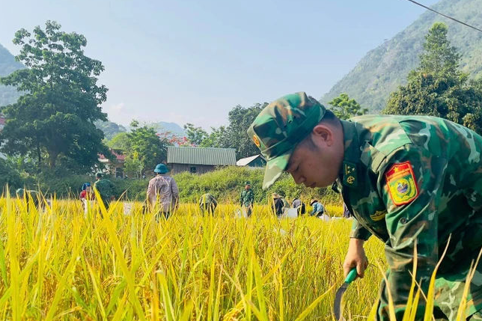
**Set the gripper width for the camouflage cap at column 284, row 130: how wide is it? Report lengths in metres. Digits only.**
0.15

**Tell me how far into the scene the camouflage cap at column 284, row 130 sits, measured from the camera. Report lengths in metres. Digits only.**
1.36

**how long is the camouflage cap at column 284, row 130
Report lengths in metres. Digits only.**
0.30

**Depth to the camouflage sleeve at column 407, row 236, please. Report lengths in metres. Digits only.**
1.12

